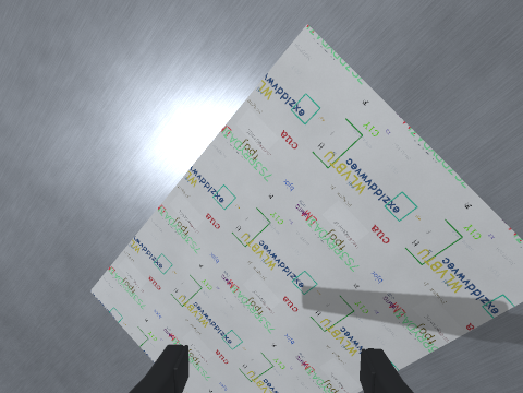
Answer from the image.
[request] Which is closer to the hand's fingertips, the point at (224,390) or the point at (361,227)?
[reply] the point at (361,227)
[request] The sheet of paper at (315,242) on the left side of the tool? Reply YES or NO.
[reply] NO
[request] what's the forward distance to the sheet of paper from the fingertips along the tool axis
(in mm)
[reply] 62 millimeters
